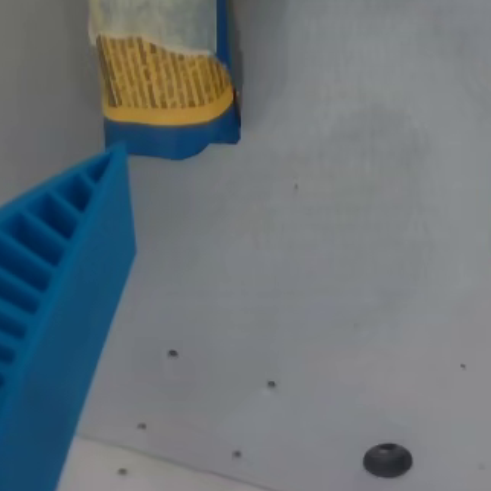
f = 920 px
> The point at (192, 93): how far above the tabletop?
26 mm.
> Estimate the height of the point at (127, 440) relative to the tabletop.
0 mm.
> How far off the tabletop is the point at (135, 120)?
22 mm.
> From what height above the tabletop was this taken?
240 mm.
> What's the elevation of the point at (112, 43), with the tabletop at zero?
23 mm.
